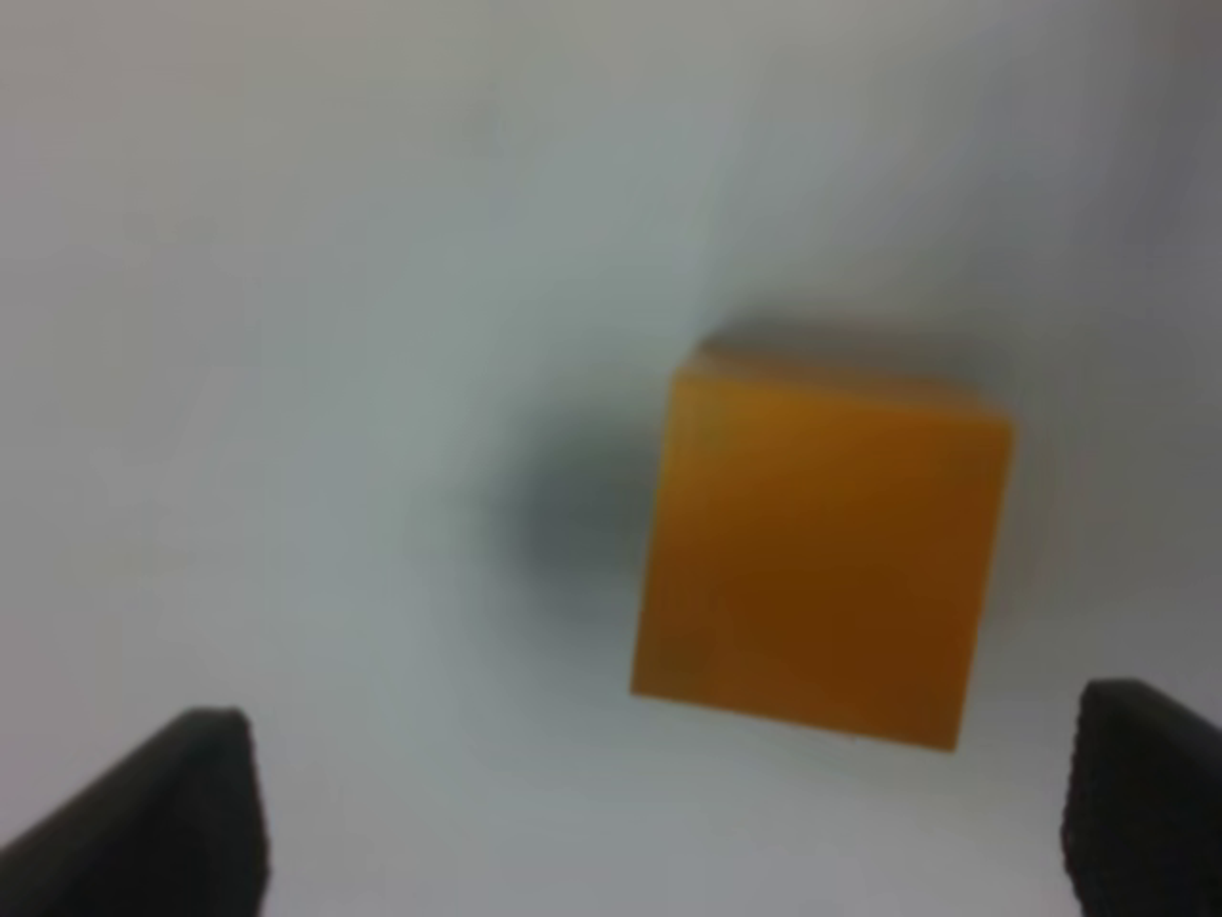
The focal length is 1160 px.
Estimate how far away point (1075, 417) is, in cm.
16.3
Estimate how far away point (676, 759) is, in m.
0.175
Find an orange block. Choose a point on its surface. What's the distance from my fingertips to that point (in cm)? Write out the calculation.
Where the fingertips would meet: pixel (639, 749), depth: about 12.0 cm
Orange block: pixel (829, 501), depth: about 13.2 cm
Forward = object depth - fingertip depth = 13.2 - 12.0 = 1.2 cm
Right of the fingertips: about 2.2 cm
Down from the fingertips: about -2.5 cm
Distance = sqrt(forward^2 + right^2 + down^2) = sqrt(1.2^2 + 2.2^2 + (-2.5)^2) = 3.5 cm
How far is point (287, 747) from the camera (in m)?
0.181
